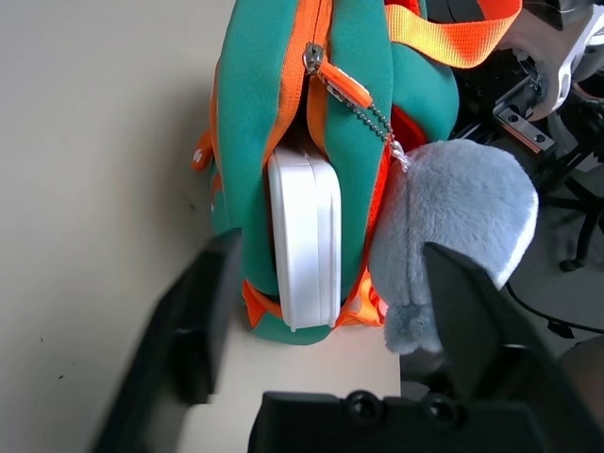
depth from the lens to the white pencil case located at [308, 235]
Roughly 17.3 cm.
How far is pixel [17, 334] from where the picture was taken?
Roughly 28.2 cm.
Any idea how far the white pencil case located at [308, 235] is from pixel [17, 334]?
Roughly 25.7 cm.
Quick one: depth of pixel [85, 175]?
Roughly 34.3 cm.
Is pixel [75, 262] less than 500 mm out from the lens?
Yes.
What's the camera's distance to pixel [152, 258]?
Roughly 33.5 cm.
